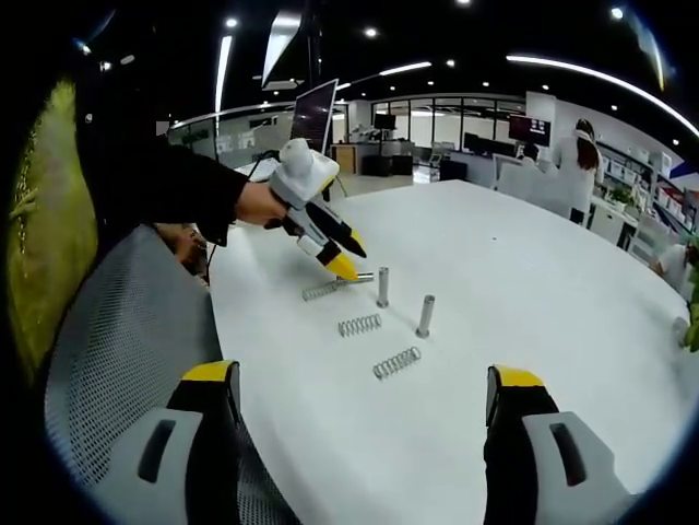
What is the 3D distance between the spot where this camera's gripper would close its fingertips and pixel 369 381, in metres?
0.111

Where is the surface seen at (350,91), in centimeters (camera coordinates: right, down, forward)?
(-22.9, -482.7, 502.4)

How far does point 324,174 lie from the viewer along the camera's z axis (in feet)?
0.885

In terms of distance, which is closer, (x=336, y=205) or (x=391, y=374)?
(x=391, y=374)

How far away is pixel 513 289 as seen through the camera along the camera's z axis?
1.098 feet

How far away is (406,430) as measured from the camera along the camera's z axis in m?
0.170

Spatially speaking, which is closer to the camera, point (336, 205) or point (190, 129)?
point (336, 205)

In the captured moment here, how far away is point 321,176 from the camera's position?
26.9 cm

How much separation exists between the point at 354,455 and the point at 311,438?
42mm

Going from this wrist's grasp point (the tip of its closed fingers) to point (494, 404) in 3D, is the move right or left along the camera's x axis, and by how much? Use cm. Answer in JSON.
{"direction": "right", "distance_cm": 5.6}

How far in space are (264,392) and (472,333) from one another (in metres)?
0.258

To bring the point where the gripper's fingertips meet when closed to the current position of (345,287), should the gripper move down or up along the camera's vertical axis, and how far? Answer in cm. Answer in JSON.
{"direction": "up", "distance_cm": 3.1}

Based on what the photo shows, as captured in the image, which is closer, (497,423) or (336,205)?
(497,423)

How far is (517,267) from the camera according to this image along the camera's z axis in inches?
15.36

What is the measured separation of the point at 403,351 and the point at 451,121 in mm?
6346

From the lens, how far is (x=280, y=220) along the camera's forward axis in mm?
305

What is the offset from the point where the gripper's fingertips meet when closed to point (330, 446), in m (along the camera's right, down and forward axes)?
(-0.029, 0.097, 0.034)

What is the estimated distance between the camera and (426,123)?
502.4cm

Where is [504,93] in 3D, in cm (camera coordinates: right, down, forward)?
(353.0, -421.0, 356.0)

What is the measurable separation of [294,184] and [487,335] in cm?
31.2

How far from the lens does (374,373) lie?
0.748 feet

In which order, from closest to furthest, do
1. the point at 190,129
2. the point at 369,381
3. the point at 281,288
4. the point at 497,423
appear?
the point at 497,423 → the point at 369,381 → the point at 281,288 → the point at 190,129

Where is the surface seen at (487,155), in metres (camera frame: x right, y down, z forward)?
(2.860, -2.465, 4.122)

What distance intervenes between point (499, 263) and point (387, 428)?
383 millimetres

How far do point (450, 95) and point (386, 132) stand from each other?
7.111 feet

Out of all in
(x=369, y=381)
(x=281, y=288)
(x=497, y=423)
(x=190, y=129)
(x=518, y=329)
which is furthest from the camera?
(x=190, y=129)

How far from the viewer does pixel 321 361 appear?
0.242m
